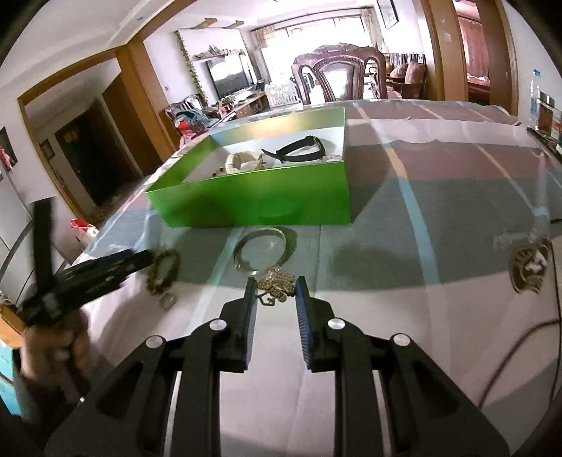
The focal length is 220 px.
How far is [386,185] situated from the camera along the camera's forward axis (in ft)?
0.80

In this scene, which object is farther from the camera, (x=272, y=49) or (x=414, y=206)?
(x=272, y=49)

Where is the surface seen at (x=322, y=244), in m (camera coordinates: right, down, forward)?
(0.043, 0.015, 0.209)

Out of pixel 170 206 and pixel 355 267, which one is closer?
pixel 355 267

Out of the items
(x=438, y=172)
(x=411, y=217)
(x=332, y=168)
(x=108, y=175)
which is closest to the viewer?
(x=332, y=168)

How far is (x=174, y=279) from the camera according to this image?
9.05 inches

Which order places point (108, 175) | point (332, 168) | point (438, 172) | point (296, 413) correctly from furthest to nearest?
point (108, 175) → point (438, 172) → point (332, 168) → point (296, 413)

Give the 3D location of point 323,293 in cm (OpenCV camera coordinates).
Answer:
(3.8, 5.3, 17.1)

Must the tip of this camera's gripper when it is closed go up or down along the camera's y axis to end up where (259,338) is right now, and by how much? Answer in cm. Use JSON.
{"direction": "down", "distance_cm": 5.1}

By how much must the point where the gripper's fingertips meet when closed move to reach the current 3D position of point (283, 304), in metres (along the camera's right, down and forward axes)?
(0.003, 0.027, 0.045)

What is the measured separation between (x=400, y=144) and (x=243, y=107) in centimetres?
411.7

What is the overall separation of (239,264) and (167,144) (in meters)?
3.38

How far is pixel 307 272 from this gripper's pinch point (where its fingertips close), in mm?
67

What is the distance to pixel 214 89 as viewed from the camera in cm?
351.3

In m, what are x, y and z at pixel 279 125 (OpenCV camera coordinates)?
(0.003, -0.183, 0.354)

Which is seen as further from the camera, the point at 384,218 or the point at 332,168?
the point at 384,218

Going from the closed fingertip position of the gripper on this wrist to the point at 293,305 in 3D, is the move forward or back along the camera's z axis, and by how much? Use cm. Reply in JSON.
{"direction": "forward", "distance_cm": 4.2}

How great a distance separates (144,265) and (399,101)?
747 millimetres

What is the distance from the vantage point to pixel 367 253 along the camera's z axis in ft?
0.61

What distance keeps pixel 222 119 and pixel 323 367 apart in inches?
144.81

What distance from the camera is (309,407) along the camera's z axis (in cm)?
10.6

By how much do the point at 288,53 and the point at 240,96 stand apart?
2.02m

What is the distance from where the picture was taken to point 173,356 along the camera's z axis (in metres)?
0.06

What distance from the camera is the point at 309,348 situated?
0.07 m

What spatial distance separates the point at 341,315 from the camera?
5.97 inches

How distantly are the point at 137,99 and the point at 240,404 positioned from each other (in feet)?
11.90

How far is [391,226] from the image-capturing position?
198 mm
